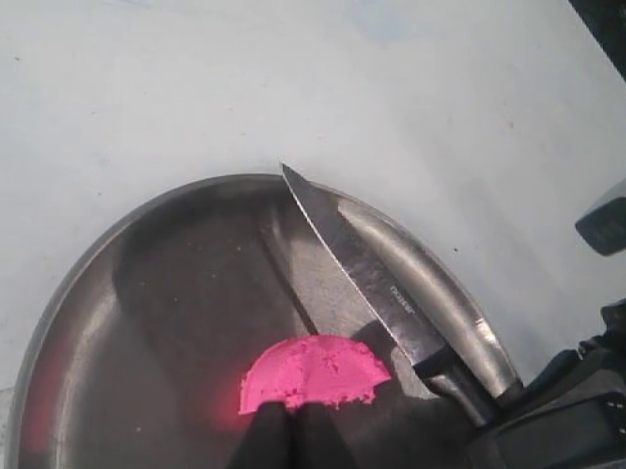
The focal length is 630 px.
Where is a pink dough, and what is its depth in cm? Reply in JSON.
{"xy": [328, 369], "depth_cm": 26.2}
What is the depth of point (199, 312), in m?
0.272
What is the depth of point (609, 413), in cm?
22.5
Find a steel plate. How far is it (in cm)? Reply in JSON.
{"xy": [214, 273], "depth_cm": 28.4}
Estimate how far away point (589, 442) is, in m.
0.229
